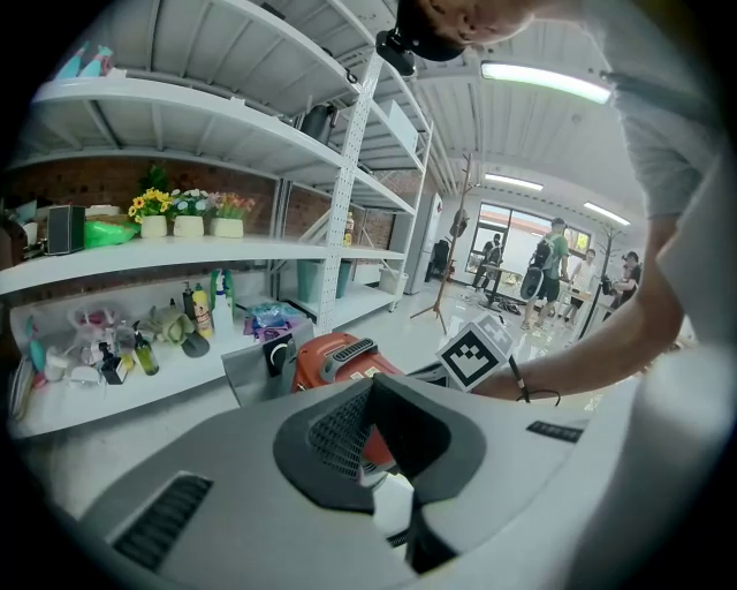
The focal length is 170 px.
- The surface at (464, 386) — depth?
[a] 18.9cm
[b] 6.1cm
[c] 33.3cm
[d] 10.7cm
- a
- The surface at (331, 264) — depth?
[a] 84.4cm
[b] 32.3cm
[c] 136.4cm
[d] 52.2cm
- a
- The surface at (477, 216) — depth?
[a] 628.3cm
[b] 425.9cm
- b
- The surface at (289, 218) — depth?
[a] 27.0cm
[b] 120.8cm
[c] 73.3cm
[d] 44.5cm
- b
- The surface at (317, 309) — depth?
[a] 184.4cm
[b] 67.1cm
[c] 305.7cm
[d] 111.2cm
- d
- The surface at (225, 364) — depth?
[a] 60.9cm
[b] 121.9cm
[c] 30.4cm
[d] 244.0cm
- c
